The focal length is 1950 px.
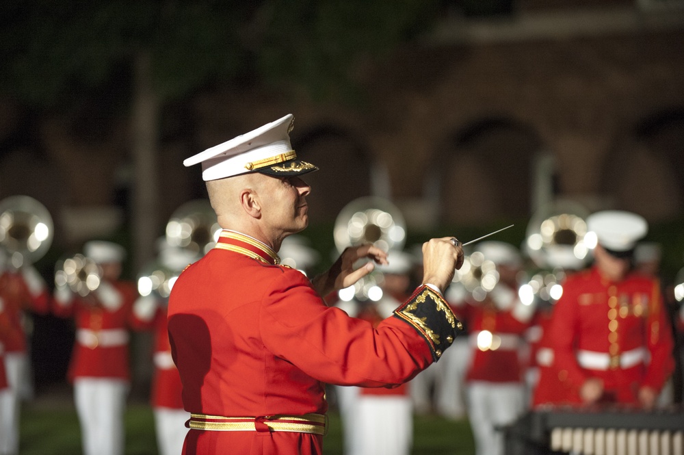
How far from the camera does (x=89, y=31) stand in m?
29.4

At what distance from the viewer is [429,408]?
28.5m

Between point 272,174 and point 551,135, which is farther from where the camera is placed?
point 551,135

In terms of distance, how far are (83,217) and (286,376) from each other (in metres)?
32.2

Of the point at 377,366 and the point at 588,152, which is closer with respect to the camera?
the point at 377,366

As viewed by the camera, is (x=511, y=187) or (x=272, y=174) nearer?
(x=272, y=174)

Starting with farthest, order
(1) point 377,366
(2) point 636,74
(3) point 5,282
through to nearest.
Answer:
(2) point 636,74
(3) point 5,282
(1) point 377,366

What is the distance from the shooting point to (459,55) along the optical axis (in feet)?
114

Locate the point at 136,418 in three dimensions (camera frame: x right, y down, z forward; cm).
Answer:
(-268, 249, 2542)

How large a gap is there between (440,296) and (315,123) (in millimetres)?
31307

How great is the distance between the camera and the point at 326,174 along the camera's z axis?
39.2m

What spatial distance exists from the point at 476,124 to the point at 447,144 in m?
0.72

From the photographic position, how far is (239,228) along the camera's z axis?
6.11 m

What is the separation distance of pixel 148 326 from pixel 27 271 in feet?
13.4

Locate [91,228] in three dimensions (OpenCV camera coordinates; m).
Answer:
(-4.82, 0.01, 37.59)

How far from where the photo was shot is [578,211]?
2845 centimetres

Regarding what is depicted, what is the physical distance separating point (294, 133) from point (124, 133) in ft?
11.3

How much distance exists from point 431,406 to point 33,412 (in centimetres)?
611

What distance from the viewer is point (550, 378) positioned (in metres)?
14.2

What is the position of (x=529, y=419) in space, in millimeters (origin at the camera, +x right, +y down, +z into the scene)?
(928, 946, 9641)

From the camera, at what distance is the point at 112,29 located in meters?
29.1

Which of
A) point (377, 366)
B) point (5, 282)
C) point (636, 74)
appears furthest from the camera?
point (636, 74)

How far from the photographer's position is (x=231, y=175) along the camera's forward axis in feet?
19.7
